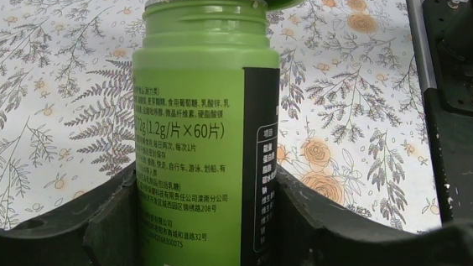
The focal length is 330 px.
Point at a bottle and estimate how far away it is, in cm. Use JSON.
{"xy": [205, 66], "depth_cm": 8.8}
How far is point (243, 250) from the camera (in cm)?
9.9
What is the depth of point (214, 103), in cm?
8.9
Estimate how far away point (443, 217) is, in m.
0.295
